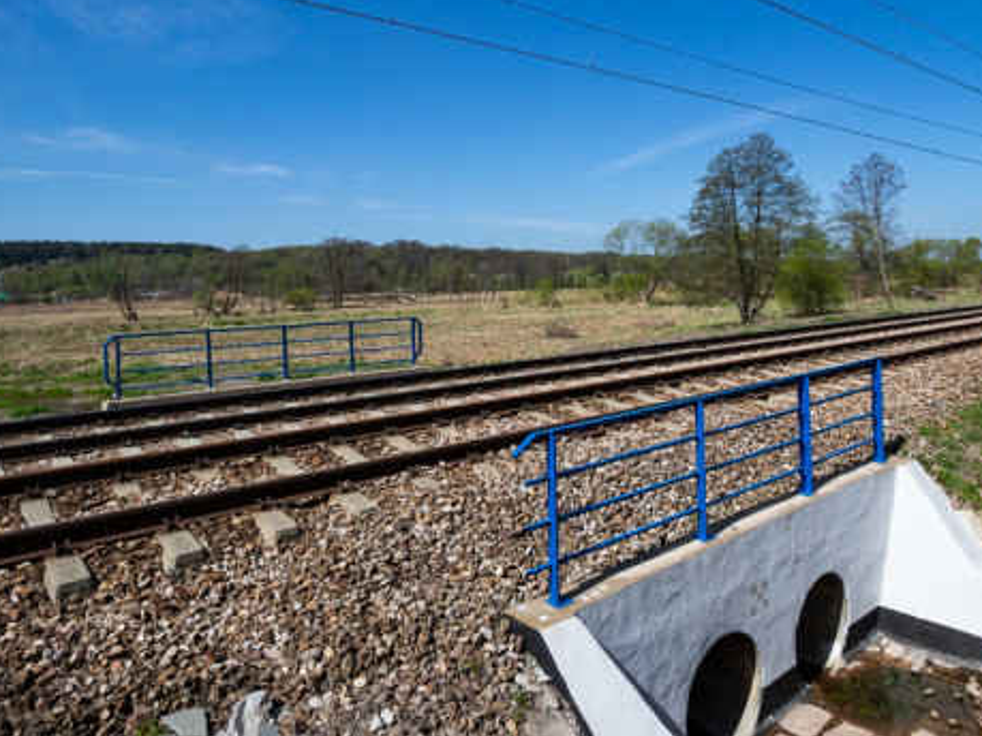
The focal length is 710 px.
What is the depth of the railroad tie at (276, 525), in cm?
519.1
